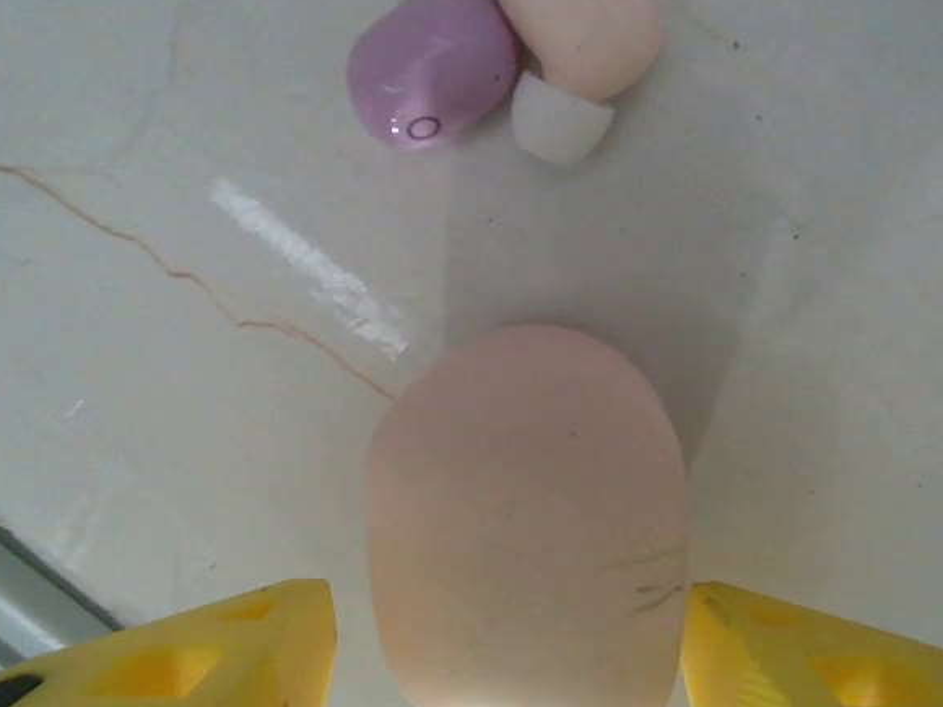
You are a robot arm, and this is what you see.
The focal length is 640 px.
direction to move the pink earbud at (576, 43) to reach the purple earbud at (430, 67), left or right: left
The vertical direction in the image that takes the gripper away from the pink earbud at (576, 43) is down.
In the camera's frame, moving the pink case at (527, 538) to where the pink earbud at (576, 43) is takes 0.005m to the right, 0.057m up and 0.003m back.
